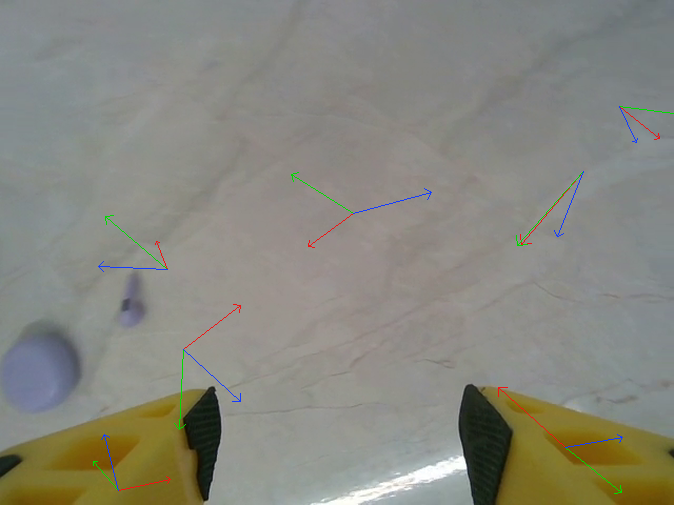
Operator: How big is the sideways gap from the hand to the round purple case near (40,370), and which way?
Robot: Approximately 0.189 metres to the left.
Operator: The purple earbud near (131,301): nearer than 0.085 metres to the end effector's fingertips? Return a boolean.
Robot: False
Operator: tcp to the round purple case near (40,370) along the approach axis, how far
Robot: 0.133 metres in the pointing direction.
